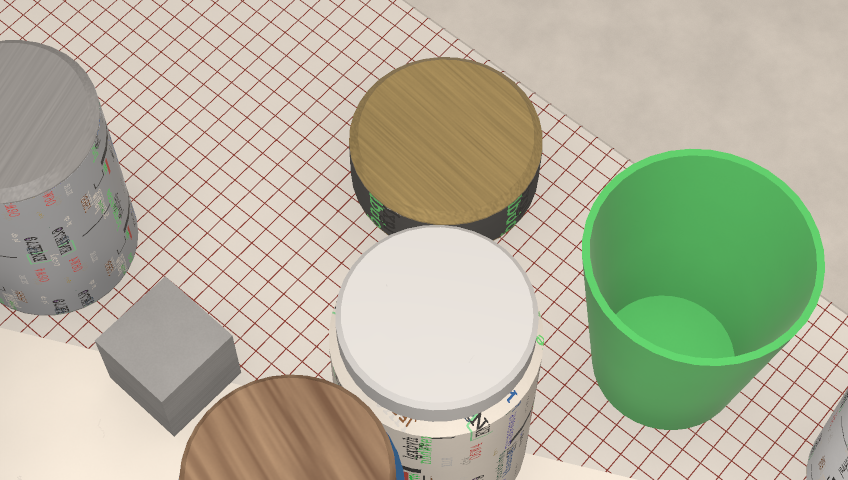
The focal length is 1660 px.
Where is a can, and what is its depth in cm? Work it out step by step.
Pixel: (445, 148)
Edges: (349, 143), (541, 152)
Apparent size = √((541 − 349)² + (152 − 143)²) = 192 px
True size ≈ 8.4 cm
Distance from the camera = focal length × true size ÷ apparent size = 1660 × 8.4 ÷ 192 = 72.6 cm
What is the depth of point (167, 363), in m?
0.669
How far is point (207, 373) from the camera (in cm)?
68.0
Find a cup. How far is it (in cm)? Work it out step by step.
Pixel: (694, 282)
Edges: (594, 369), (779, 179)
Apparent size = √((779 − 594)² + (369 − 179)²) = 265 px
True size ≈ 11.2 cm
Distance from the camera = focal length × true size ÷ apparent size = 1660 × 11.2 ÷ 265 = 70.2 cm
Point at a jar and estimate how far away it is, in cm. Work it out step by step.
Pixel: (442, 350)
Edges: (330, 352), (542, 352)
Apparent size = 542 − 330 = 212 px
True size ≈ 7.6 cm
Distance from the camera = focal length × true size ÷ apparent size = 1660 × 7.6 ÷ 212 = 59.5 cm
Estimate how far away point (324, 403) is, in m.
0.557
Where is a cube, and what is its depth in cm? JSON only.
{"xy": [169, 355], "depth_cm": 67.0}
